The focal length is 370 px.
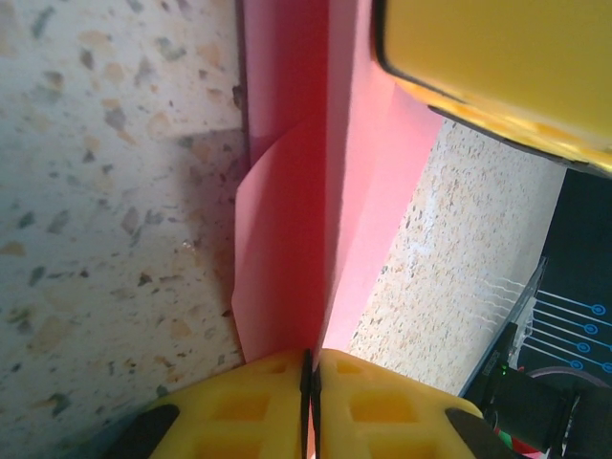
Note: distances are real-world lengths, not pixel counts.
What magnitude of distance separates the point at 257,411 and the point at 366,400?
20 millimetres

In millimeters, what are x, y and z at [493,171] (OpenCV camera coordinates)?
(103, -31, 202)

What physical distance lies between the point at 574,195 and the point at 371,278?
58.5cm

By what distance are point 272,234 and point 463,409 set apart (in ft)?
0.150

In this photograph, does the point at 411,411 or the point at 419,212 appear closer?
the point at 411,411

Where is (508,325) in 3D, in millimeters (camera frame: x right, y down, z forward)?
(245, 117, 447)

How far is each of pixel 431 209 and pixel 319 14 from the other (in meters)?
0.099

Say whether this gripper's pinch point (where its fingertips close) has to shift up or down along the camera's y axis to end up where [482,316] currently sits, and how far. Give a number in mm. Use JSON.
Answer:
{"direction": "down", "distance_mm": 36}

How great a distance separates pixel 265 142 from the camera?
0.220ft

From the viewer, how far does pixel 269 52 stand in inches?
2.42

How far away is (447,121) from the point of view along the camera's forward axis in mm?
133

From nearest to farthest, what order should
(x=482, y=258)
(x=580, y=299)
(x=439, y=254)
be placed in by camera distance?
(x=439, y=254) → (x=482, y=258) → (x=580, y=299)

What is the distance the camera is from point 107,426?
60mm

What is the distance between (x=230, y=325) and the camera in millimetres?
75

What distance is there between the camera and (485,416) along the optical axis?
0.366 m

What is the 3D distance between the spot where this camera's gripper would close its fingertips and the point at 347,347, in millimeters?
30

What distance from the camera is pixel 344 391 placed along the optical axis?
0.067m

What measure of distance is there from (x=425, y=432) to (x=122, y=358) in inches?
1.89

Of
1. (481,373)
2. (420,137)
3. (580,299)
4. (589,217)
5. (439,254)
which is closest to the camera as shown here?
(420,137)

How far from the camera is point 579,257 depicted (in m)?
0.574

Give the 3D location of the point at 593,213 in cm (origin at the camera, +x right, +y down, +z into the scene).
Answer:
(42.7, -2.3, 54.7)

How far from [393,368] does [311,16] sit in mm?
144

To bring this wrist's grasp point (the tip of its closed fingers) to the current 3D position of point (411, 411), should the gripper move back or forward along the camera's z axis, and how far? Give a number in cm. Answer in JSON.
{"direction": "back", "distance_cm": 2.9}

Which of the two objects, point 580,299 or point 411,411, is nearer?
point 411,411

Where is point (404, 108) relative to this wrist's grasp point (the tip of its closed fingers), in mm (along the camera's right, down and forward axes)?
(26, -68, 10)

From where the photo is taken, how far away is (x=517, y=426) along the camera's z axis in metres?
0.354
